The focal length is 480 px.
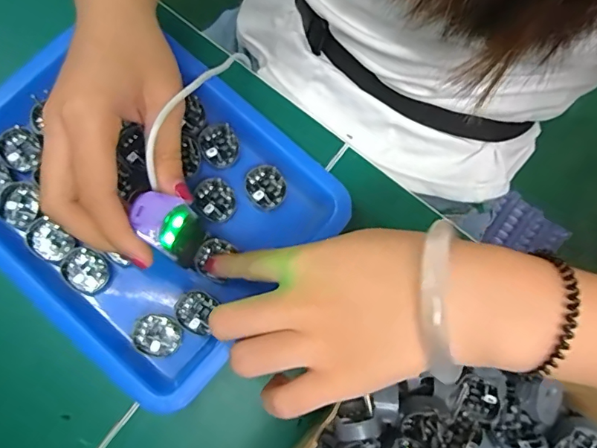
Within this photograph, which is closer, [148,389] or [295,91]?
[148,389]

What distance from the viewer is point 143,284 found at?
0.289 metres

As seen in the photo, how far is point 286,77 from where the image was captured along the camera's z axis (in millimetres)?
362

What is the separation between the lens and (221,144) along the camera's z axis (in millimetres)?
310

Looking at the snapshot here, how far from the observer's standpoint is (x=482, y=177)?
377 millimetres

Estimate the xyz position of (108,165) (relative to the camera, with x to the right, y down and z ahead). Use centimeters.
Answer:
(-8.6, -2.6, 21.0)

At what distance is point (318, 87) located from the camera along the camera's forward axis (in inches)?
14.00

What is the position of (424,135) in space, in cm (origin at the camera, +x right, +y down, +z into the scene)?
(9.3, -6.6, 35.7)

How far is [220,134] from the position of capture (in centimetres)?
31.1

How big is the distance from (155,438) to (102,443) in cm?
3.0

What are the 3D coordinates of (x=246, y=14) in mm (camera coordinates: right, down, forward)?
(-45, -180, 406)

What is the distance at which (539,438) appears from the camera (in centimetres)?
27.1

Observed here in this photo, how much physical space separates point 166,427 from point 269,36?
0.984 ft

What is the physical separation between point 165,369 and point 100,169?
135 mm

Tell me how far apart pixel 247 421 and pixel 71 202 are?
0.561 ft

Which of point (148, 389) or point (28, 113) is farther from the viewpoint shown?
point (28, 113)

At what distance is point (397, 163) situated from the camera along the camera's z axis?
0.372m

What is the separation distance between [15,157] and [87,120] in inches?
4.99

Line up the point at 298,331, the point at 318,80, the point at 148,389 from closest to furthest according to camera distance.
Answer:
the point at 298,331, the point at 148,389, the point at 318,80

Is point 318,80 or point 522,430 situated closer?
point 522,430

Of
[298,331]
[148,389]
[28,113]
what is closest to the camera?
[298,331]

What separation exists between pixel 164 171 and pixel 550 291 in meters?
0.177

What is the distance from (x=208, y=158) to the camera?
309 millimetres
